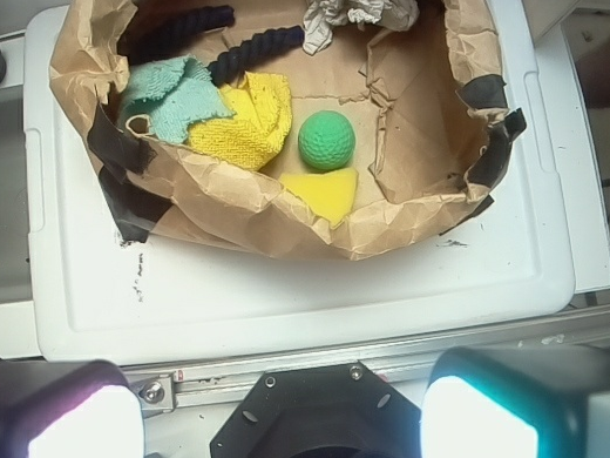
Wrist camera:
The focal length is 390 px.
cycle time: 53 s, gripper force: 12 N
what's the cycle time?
53 s
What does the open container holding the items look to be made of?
It looks like brown kraft paper with some dark tape on it.
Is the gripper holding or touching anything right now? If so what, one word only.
Nothing
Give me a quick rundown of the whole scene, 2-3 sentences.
An open brown paper bag with torn edges and dark tape sits on a white plastic surface. Inside are a green textured ball, a yellow wedge, teal and yellow cloths, dark twisted rope-like pieces and some crumpled pale material. Parts of the gripper show along the bottom edge, with bright glowing areas on both sides.
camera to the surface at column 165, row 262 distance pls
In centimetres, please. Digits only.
27.6
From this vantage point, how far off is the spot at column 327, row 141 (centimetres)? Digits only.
26.6
